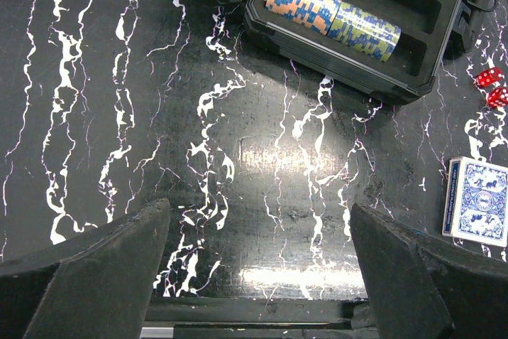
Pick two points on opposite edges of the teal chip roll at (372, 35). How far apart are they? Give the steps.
Real size ≈ 6.5 cm
Edge pixels: (335, 18), (395, 46)
Apparent size = √((395 - 335)² + (46 - 18)²) = 66 px
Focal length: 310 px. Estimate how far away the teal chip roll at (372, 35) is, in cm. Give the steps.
Distance from the camera = focal length · real size / apparent size = 310 · 6.5 / 66 = 30.5 cm
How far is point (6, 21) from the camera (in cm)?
32.4
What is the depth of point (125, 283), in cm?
10.2
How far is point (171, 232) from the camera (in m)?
0.32
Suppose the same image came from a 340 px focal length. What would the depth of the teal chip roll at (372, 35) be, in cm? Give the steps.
Distance from the camera = focal length · real size / apparent size = 340 · 6.5 / 66 = 33.5 cm
